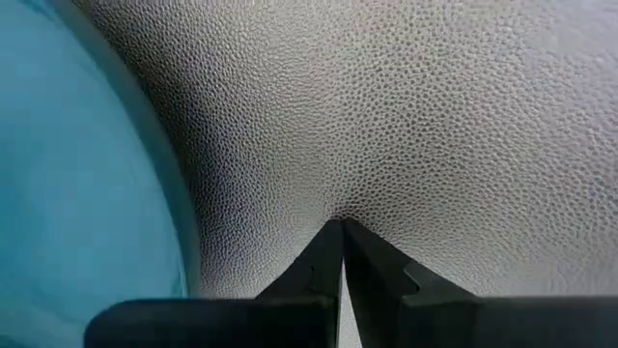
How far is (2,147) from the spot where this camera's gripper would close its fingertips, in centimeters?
12.7

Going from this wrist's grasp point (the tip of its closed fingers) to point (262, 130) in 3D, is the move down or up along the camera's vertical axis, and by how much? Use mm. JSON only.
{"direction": "up", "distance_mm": 32}

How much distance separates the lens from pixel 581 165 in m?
0.074

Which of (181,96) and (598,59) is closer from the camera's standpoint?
(598,59)

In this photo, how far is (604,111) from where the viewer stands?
0.069 metres

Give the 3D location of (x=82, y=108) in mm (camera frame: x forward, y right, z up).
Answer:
(103, -76, 22)

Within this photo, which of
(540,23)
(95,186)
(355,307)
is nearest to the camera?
(540,23)

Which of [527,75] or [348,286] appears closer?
[527,75]

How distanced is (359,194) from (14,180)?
0.130 metres

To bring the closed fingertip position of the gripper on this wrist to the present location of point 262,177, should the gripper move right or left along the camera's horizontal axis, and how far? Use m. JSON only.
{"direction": "left", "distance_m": 0.026}

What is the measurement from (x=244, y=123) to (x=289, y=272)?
46mm

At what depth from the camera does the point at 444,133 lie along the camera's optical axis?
7.9 cm

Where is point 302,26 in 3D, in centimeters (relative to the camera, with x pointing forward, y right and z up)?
(7.8, -0.2, 3.7)

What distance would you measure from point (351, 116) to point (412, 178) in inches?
0.92

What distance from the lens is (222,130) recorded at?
9.5 cm

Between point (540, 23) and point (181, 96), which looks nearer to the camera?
point (540, 23)

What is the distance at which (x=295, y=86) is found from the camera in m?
0.084

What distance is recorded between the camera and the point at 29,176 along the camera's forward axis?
11.6 centimetres

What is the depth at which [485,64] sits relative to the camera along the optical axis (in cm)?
7.1

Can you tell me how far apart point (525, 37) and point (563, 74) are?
12 mm

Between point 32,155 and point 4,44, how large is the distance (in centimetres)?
3.7

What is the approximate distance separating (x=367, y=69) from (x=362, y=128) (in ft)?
0.049

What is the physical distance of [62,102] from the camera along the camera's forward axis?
4.07 inches

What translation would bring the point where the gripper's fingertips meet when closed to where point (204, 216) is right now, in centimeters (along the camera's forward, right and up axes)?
(0.1, -4.8, 0.4)

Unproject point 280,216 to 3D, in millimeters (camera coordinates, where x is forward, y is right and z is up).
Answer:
(100, -10, -13)

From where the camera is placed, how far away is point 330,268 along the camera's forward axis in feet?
0.224

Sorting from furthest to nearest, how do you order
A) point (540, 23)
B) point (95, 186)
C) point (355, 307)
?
point (95, 186), point (355, 307), point (540, 23)
